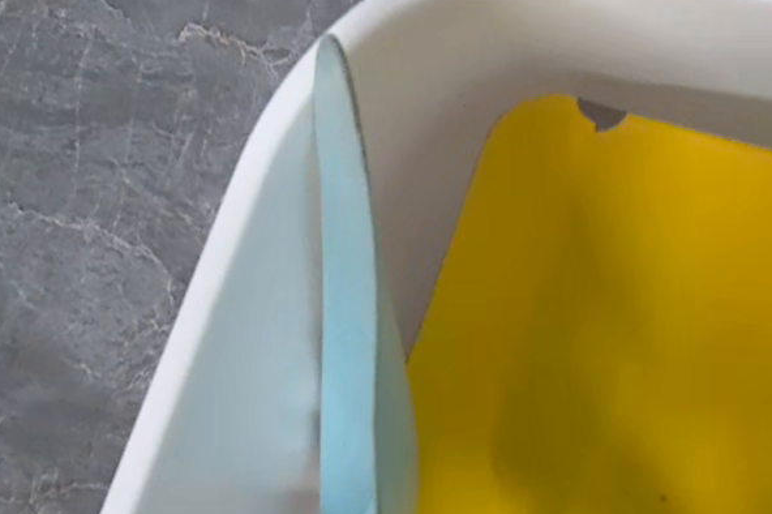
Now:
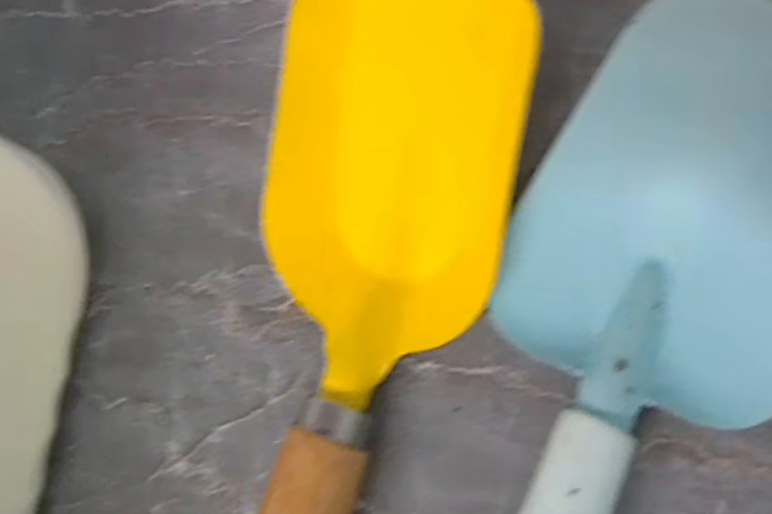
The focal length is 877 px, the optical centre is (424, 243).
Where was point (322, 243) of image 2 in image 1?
out of view
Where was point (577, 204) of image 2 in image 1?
out of view
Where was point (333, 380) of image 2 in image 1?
out of view
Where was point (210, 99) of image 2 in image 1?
out of view
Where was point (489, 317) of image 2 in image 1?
out of view
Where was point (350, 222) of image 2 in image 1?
out of view
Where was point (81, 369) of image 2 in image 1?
out of view
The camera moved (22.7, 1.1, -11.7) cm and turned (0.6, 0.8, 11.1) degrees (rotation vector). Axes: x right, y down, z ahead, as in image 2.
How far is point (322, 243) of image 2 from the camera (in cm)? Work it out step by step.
In image 1: out of view, so can't triangulate
Depth by eye ≈ 23.5 cm
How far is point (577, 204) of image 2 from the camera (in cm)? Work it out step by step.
In image 1: out of view, so can't triangulate
Depth by eye ≈ 21.1 cm
